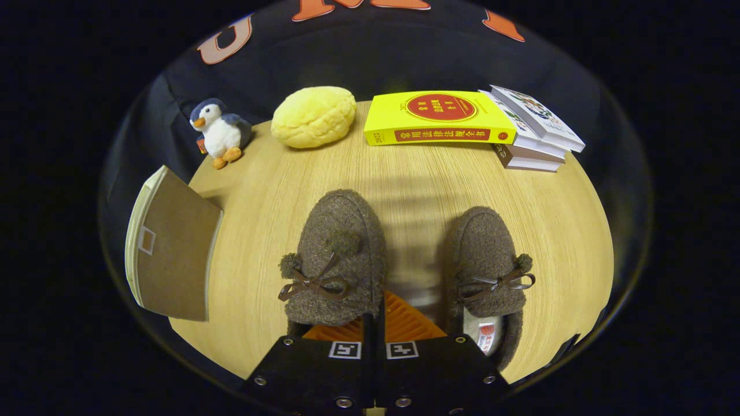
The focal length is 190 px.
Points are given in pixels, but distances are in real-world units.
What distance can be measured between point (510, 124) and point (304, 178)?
37.4 centimetres

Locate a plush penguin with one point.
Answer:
(221, 133)

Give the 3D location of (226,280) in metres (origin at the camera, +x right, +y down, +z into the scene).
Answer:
(-0.245, 0.123, 0.224)

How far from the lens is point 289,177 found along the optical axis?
310mm

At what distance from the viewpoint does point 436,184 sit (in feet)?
0.857

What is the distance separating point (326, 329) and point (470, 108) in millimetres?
398

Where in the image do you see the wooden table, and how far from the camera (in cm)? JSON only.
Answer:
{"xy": [260, 202], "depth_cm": 29.3}

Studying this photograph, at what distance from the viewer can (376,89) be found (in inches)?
16.65

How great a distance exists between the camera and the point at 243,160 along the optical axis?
368 millimetres

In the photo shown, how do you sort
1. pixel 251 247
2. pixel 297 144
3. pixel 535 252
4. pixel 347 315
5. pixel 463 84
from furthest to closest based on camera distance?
pixel 463 84 → pixel 297 144 → pixel 251 247 → pixel 535 252 → pixel 347 315

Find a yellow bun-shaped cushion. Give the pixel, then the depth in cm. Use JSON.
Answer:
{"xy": [314, 117], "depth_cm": 25.9}

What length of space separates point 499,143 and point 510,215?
153 mm

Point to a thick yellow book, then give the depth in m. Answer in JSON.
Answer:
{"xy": [439, 118], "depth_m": 0.263}

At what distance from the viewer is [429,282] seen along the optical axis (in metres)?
0.203

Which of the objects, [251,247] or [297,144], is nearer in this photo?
[251,247]

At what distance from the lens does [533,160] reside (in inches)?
9.11

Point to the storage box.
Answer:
(170,254)

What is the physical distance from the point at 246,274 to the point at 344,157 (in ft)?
0.898

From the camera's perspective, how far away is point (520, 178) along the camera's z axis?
0.245 m

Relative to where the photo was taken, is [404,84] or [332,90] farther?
[404,84]

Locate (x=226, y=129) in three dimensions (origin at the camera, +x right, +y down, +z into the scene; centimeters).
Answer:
(-36.3, -24.2, 30.5)

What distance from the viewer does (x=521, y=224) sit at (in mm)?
211
